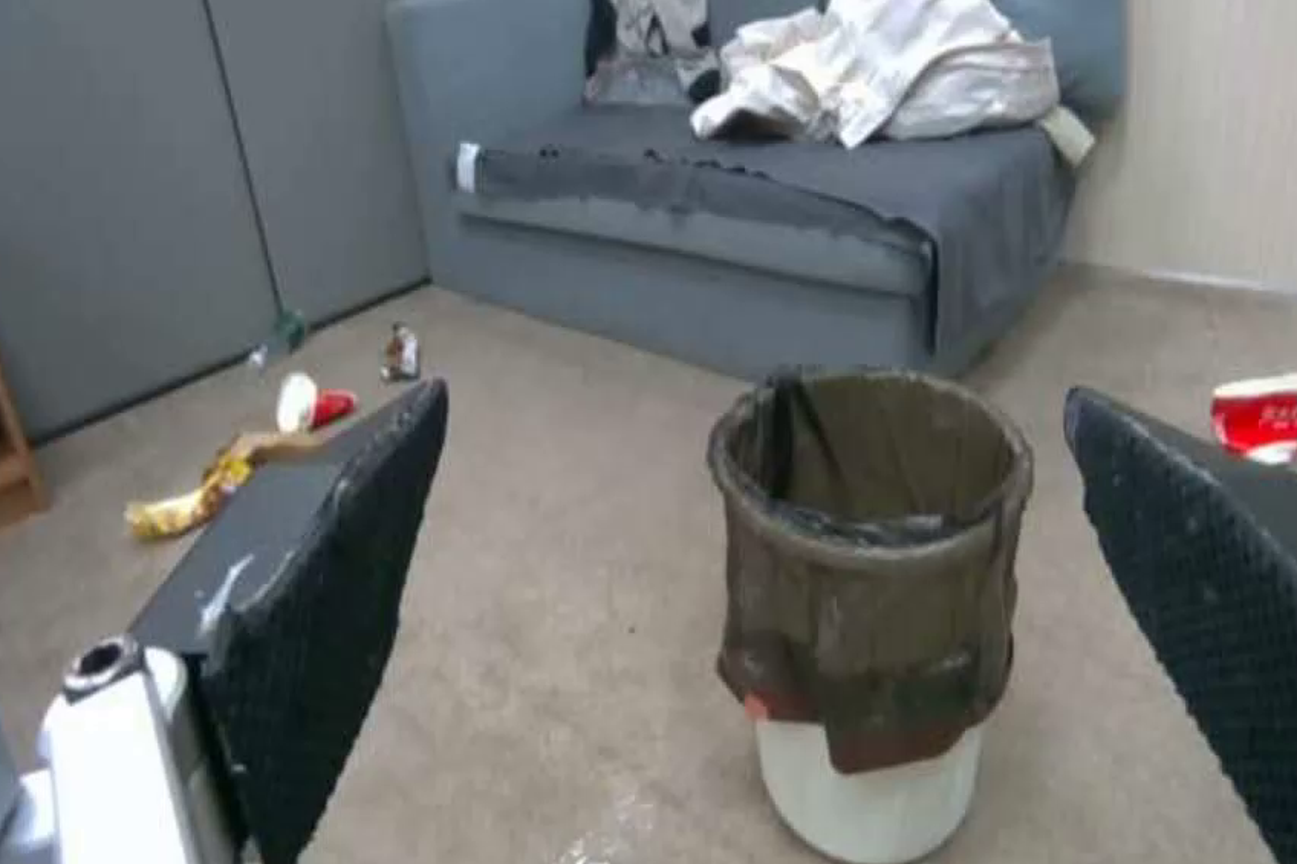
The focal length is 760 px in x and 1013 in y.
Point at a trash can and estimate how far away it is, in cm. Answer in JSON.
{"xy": [878, 487], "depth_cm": 74.2}
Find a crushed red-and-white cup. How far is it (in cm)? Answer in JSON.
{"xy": [306, 406], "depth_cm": 143.6}
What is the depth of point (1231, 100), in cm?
143.3
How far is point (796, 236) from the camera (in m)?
1.204
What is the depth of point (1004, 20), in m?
1.335
